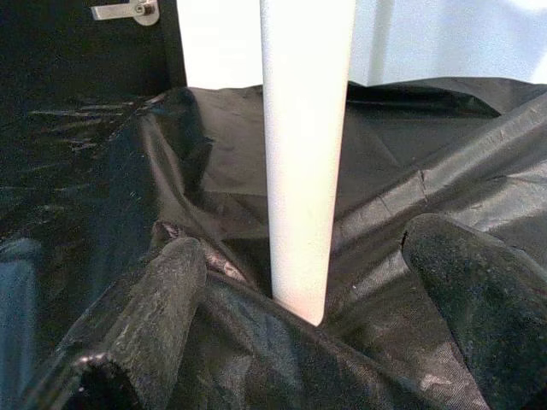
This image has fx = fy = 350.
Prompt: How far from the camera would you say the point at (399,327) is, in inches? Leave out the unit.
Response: 5.6

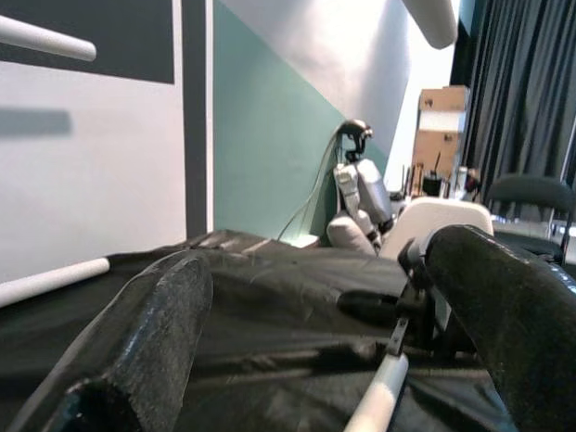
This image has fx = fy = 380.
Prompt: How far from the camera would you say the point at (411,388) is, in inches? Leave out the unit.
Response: 14.1

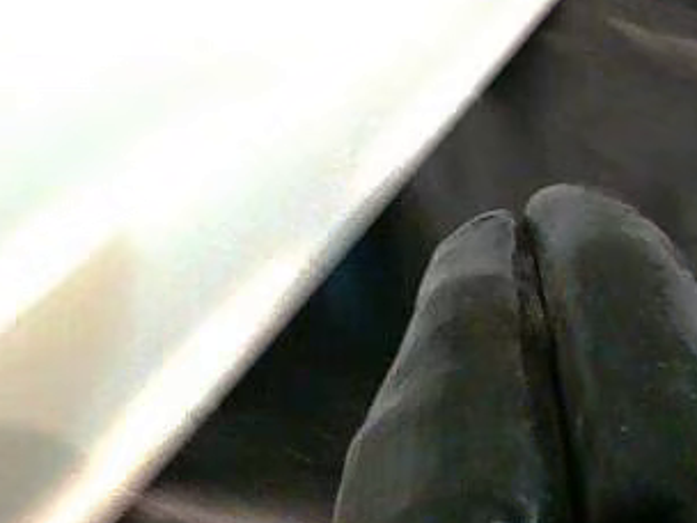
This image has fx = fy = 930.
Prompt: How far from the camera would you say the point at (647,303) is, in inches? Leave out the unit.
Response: 2.7

